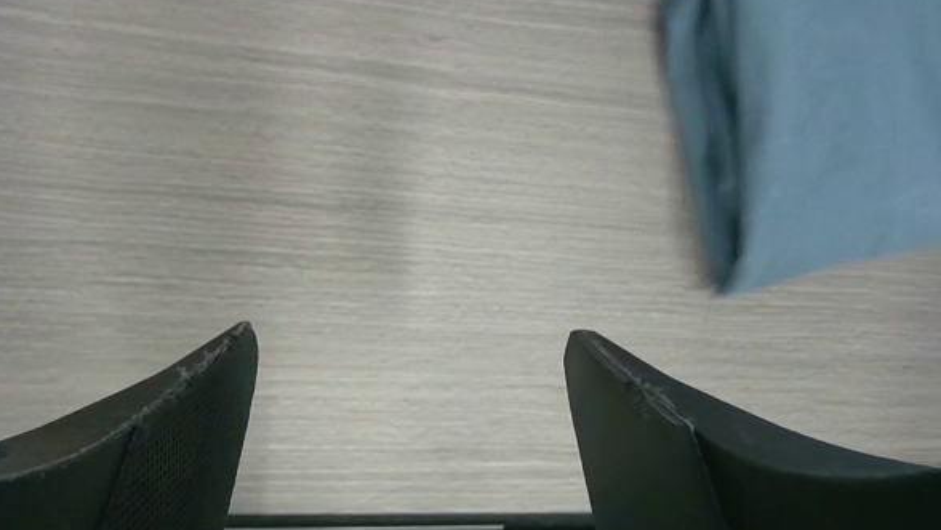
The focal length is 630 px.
To grasp the cloth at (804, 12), the jaws have to slide right.
The remaining forward travel before the fingers are even with the cloth is 8.4 inches.
